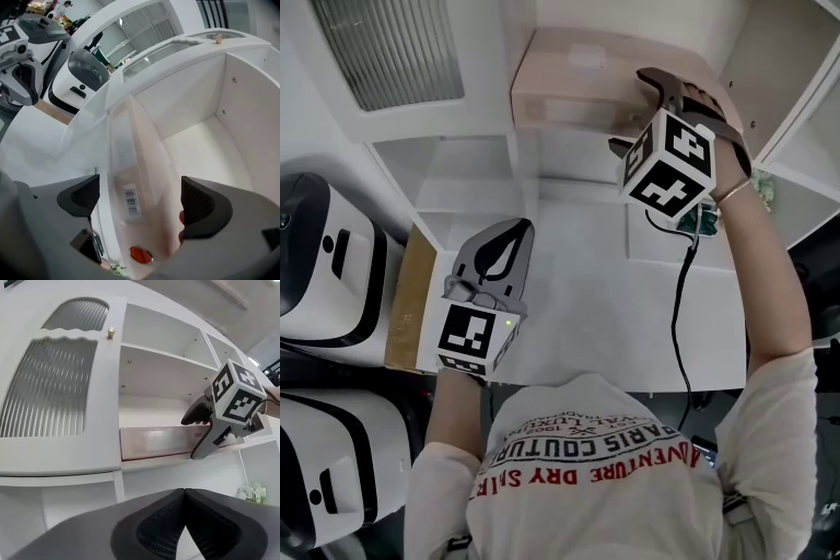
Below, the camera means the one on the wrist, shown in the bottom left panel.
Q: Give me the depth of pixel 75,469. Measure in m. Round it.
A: approx. 0.19 m
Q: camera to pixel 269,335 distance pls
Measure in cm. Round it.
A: approx. 237 cm
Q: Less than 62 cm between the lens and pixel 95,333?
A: yep
